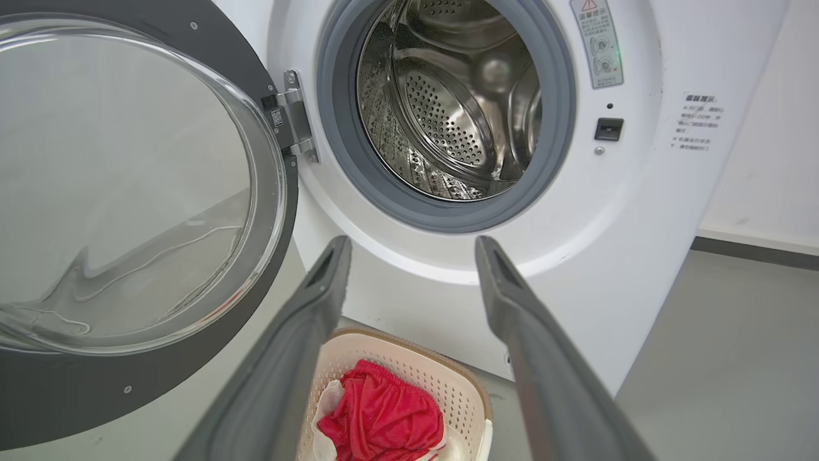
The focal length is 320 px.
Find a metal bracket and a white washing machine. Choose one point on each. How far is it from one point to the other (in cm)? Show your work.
Metal bracket: at (285, 113), depth ≈ 46.7 cm
White washing machine: at (524, 122), depth ≈ 70.8 cm
Gap across the image ≈ 44.9 cm
Depth gap = 70.8 - 46.7 = 24.1 cm
Straight-line distance = sqrt(gap across the image^2 + depth gap^2) = sqrt(44.9^2 + 24.1^2) = 51.0 cm
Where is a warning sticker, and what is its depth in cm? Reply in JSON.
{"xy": [601, 69], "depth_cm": 29.2}
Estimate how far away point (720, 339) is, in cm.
63.2
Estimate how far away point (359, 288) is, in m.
0.64
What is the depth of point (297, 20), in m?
0.42
